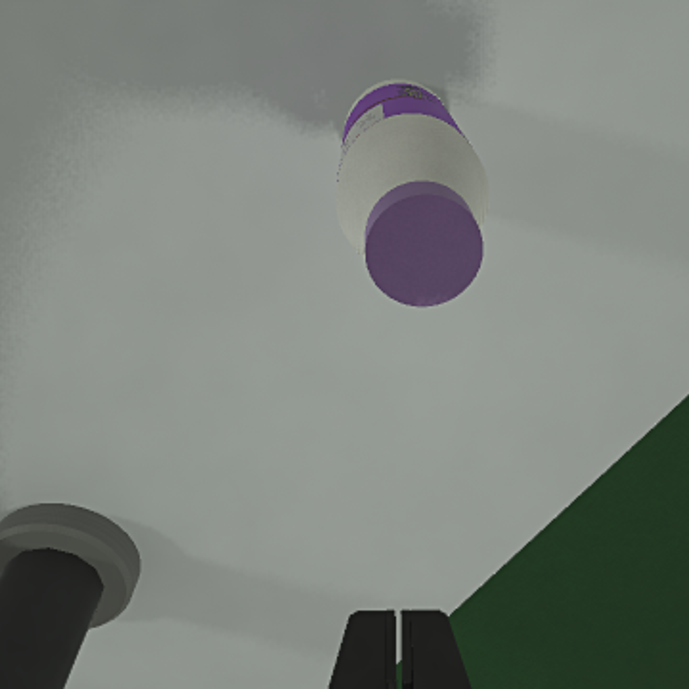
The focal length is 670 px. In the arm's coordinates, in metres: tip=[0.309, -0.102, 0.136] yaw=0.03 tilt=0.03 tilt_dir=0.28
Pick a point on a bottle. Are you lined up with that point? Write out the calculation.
Bottle: at (418, 215)
Where the gripper would land: (376, 223)
Error right in the picture ≈ 0.008 m
Error up in the picture ≈ 0.050 m
Picture right, in the arm's axes = (cos(yaw), sin(yaw)) = (cos(0.03), sin(0.03)) = (1.000, 0.030)
Picture up, in the arm's axes = (-sin(yaw), cos(yaw)) = (-0.030, 1.000)
Move = error right × picture right + error up × picture up = 0.008 × (1.000, 0.030) + 0.050 × (-0.030, 1.000) = (0.007, 0.050) m
Target = tip + move = (0.309, -0.102) + (0.007, 0.050) = (0.316, -0.052) m
Distance to move = √(0.007² + 0.050²) = 0.050 m
Lined up (within 0.02 m)? 0.050 ≥ 0.02, so no
